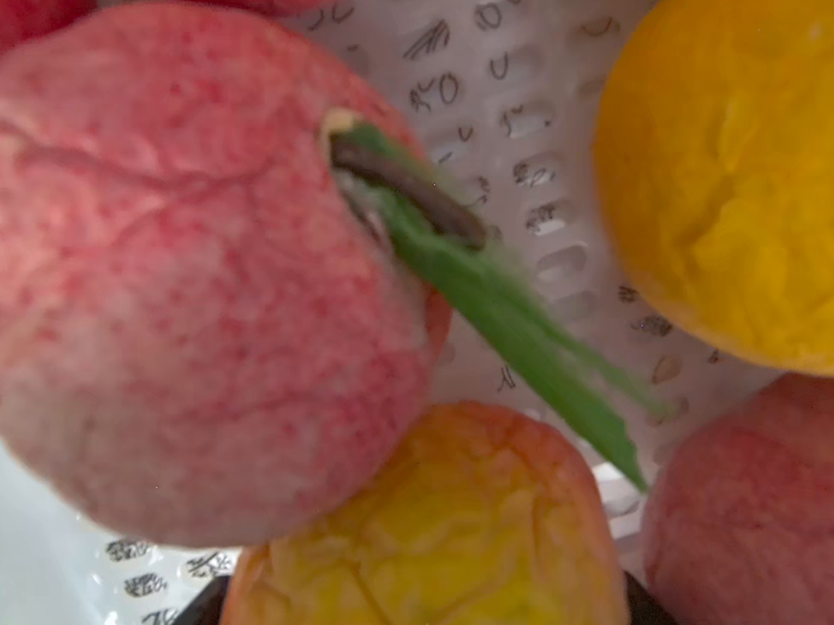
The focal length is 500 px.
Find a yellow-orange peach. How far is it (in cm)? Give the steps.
Pixel: (420, 523)
Edges: (231, 580), (624, 580)
Size in the image = 624 - 231 = 393 px
Real size: about 5.6 cm
Depth = focal length * real size / size in the image = 500 * 5.6 / 393 = 7.1 cm
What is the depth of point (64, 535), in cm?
11.6
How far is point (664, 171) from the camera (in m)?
0.068
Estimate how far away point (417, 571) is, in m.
0.063
